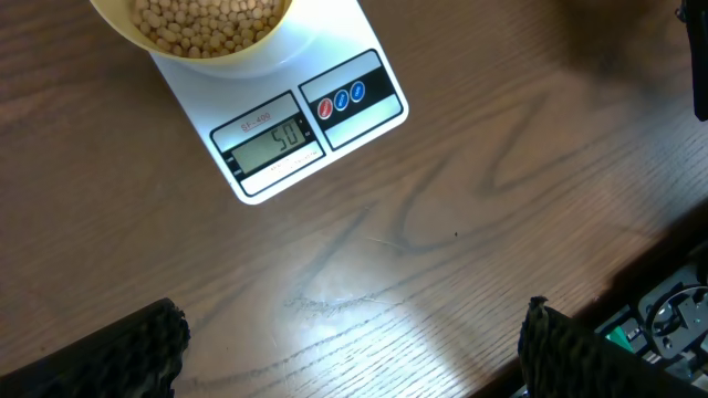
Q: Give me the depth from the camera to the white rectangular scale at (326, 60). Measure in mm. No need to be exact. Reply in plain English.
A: Seen from the camera, the white rectangular scale at (326, 60) lies at a depth of 270mm.
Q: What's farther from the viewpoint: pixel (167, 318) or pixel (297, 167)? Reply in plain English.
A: When pixel (167, 318) and pixel (297, 167) are compared by camera distance, the farther is pixel (297, 167).
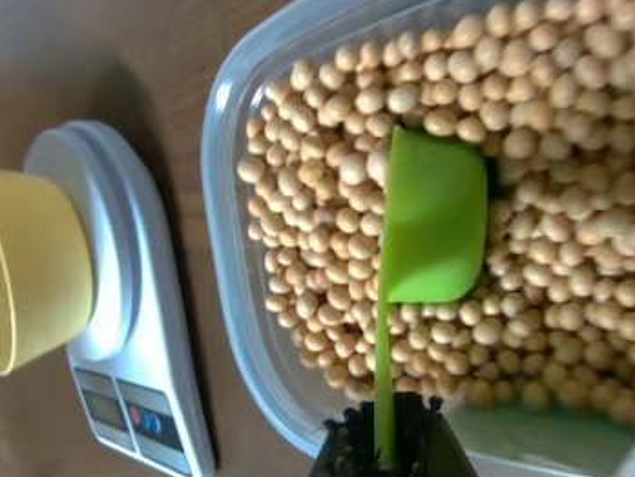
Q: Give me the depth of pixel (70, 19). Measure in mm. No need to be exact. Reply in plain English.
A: Seen from the camera, pixel (70, 19) lies at a depth of 409mm.
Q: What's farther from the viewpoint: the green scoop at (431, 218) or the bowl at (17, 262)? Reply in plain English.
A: When the green scoop at (431, 218) and the bowl at (17, 262) are compared by camera distance, the farther is the bowl.
